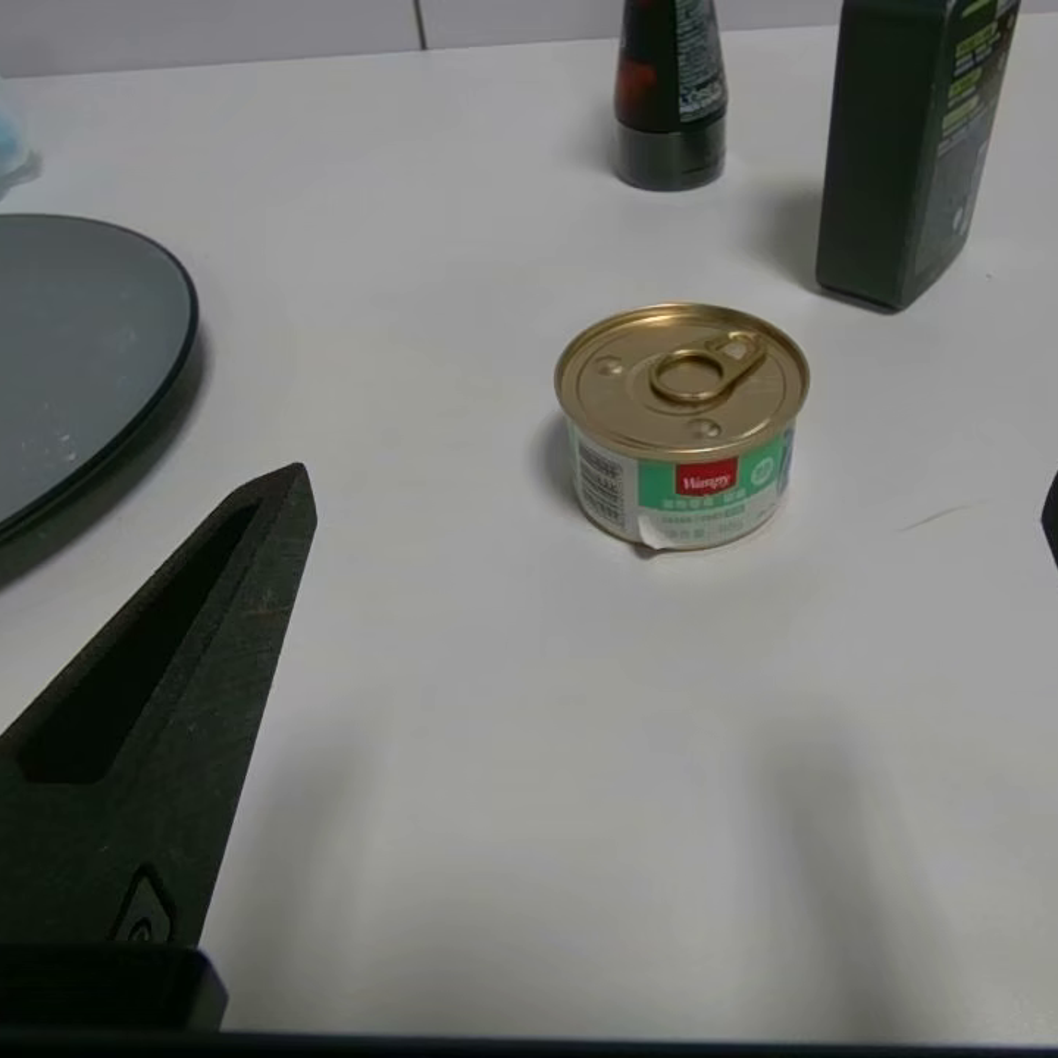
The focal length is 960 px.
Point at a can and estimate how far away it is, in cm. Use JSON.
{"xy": [682, 425], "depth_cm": 26.3}
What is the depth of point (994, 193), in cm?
43.5
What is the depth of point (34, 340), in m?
0.37
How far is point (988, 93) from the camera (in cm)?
33.6
